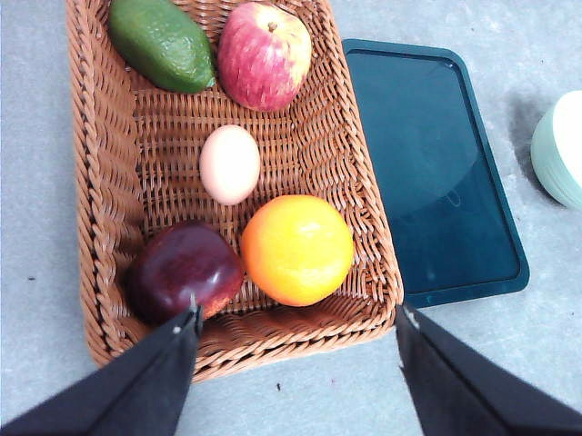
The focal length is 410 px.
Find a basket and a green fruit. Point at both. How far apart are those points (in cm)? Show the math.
Basket: pixel (140, 133), depth ≈ 31.2 cm
Green fruit: pixel (158, 40), depth ≈ 28.7 cm
Offset in the image plane ≈ 6.4 cm
Depth offset = 31.2 - 28.7 = 2.5 cm
Distance = sqrt(offset in the image plane^2 + depth offset^2) = sqrt(6.4^2 + 2.5^2) = 6.9 cm
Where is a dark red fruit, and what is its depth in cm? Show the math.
Pixel: (188, 259)
Edge pixels: (143, 317), (222, 238)
Size in pixels = sqrt((222 - 143)^2 + (317 - 238)^2) = 112 px
True size ≈ 6.4 cm
Distance = focal length * true size / size in pixels = 410 * 6.4 / 112 = 23.4 cm
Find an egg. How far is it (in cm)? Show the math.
Pixel: (229, 156)
Edge pixels: (229, 125), (229, 204)
Size in pixels = 204 - 125 = 79 px
True size ≈ 5.8 cm
Distance = focal length * true size / size in pixels = 410 * 5.8 / 79 = 30.1 cm
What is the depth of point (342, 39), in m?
0.43
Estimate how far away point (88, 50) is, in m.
0.26
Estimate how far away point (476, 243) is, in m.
0.40
